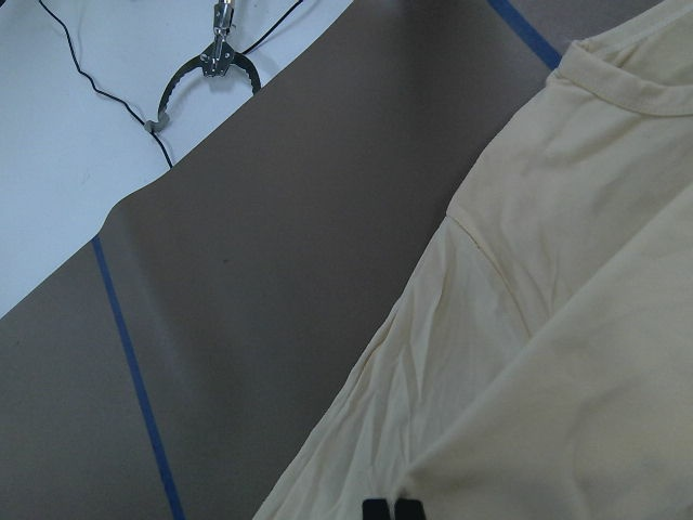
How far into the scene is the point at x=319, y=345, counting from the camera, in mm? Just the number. 351
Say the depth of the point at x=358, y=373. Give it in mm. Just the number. 333
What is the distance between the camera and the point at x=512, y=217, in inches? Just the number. 12.3
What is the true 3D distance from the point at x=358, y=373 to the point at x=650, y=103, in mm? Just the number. 241
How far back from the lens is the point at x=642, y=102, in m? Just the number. 0.293
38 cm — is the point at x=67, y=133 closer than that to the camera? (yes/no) No.
